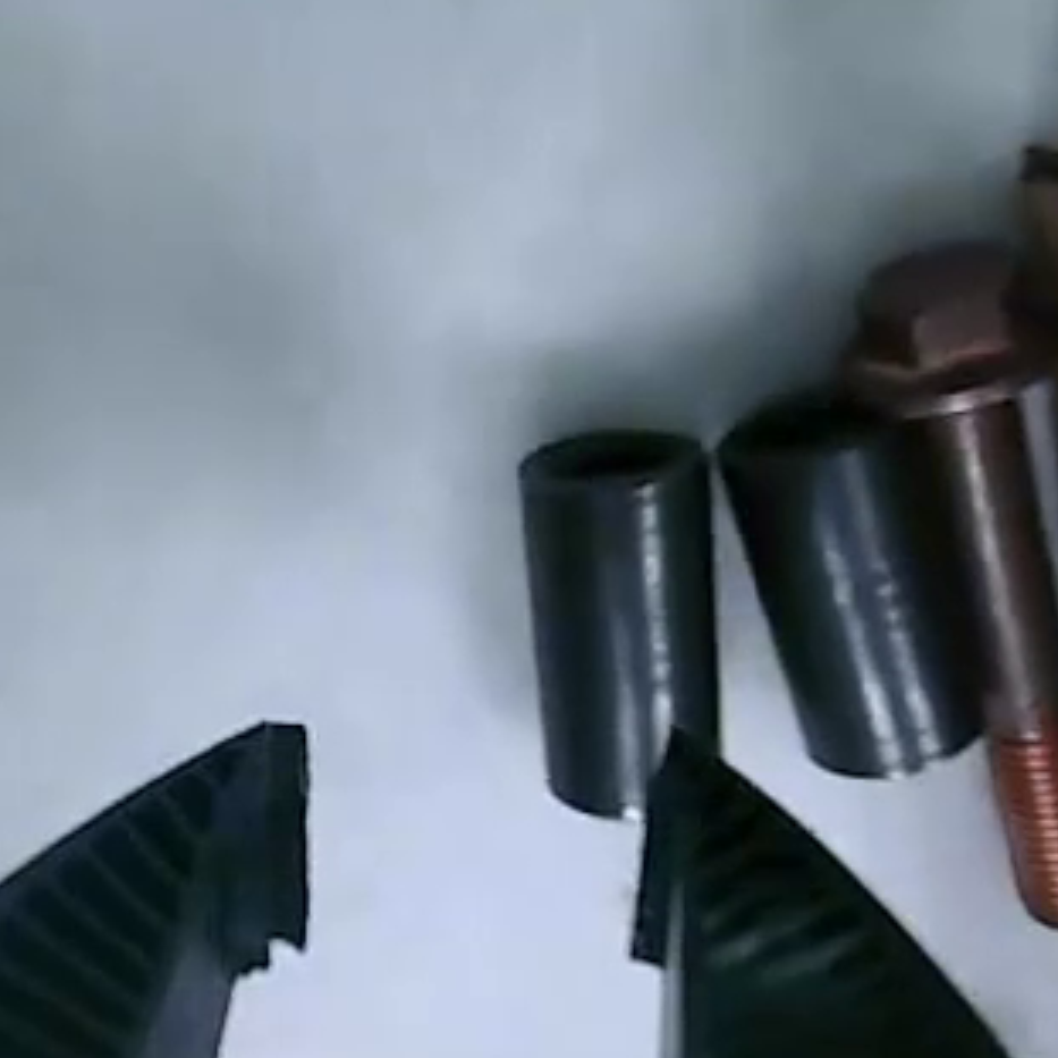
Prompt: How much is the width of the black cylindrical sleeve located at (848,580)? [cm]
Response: 1.8cm

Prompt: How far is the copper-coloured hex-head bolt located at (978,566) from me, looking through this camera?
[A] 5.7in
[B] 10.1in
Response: A

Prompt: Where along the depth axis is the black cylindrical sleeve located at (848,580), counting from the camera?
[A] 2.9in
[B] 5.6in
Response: B

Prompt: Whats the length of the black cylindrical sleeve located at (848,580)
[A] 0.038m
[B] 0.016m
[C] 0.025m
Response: A

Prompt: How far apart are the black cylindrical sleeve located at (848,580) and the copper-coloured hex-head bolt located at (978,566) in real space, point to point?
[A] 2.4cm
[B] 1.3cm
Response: B

